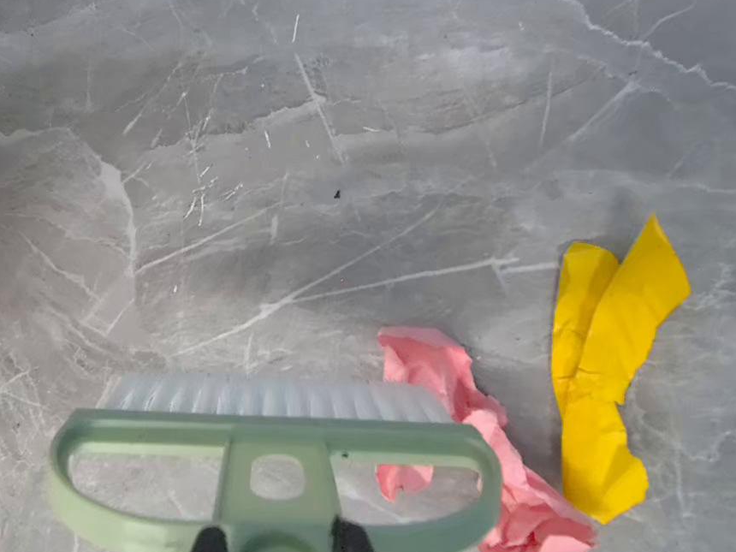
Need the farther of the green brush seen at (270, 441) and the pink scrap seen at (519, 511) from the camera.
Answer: The pink scrap
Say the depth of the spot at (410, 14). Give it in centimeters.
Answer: Approximately 23.6 cm
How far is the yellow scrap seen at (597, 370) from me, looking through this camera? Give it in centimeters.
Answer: Approximately 20.3 cm
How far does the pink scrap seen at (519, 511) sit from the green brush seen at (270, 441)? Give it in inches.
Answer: Approximately 4.5 in
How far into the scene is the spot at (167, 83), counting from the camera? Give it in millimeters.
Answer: Approximately 249 mm
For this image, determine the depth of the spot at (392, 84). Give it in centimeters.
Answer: Approximately 23.4 cm
